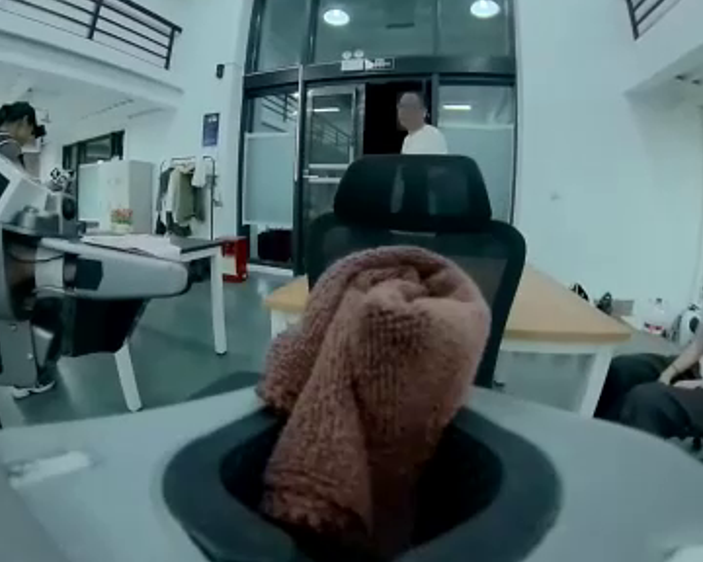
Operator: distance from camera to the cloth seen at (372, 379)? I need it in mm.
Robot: 78
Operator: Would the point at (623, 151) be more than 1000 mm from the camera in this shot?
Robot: Yes.
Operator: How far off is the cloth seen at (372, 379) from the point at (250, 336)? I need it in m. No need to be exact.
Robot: 2.25
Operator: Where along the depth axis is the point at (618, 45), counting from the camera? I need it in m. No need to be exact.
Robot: 1.72
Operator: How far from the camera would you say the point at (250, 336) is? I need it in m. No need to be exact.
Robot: 2.16
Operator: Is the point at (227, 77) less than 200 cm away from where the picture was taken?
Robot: No.
